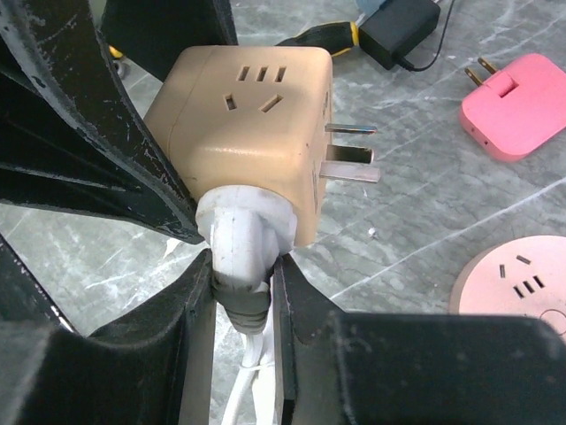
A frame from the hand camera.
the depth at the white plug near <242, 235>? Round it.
About 5 in.
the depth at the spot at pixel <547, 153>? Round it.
About 11 in.
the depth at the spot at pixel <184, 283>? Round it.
About 4 in.
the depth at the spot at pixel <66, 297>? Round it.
About 13 in.
